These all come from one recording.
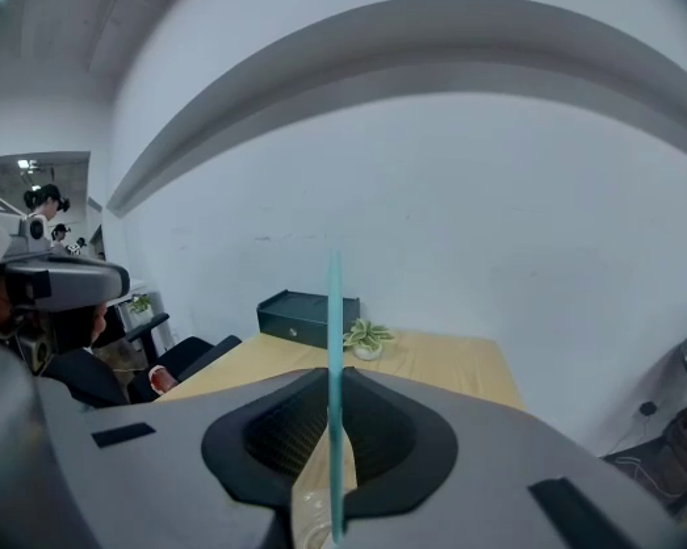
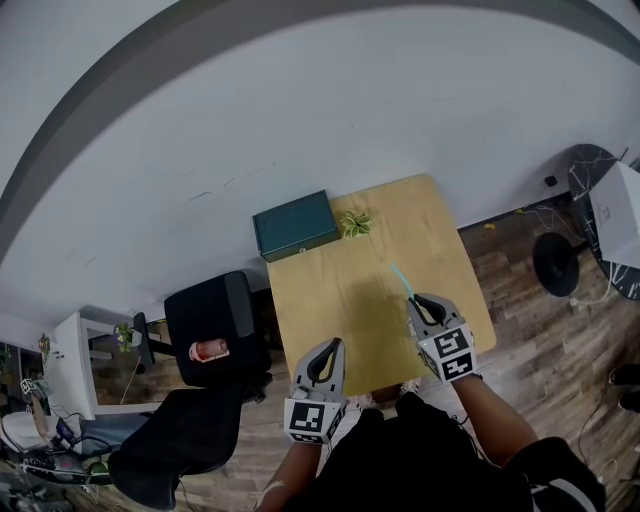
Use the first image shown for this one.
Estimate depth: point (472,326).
44.5 centimeters

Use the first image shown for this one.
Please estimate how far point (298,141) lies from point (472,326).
68.3 centimeters

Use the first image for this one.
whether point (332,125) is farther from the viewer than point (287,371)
yes

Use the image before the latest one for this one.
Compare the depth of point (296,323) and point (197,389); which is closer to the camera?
point (197,389)

